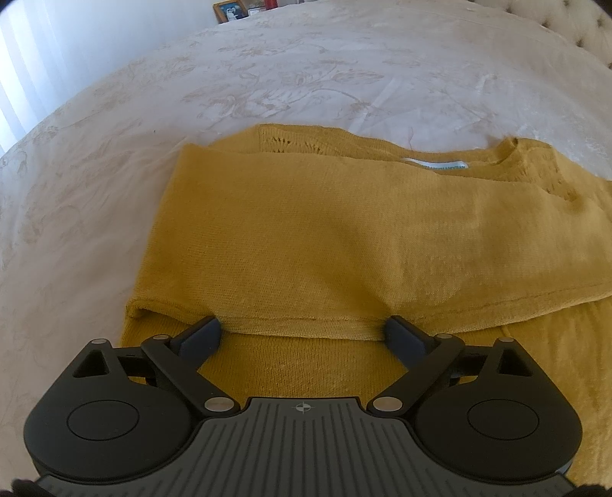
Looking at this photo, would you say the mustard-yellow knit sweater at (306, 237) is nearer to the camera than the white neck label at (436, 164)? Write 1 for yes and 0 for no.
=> 1
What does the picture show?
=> A black two-fingered gripper is at the edge of a folded mustard-yellow knit garment lying on a cream bed cover.
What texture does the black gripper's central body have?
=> Parallel ridges
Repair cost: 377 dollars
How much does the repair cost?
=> The repair costs 377 dollars.
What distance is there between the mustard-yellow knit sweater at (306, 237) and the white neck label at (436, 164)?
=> 10.9 cm
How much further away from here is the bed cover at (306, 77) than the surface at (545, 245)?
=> 14.8 cm
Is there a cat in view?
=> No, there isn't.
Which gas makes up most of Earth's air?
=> Nitrogen makes up most of Earth's air.
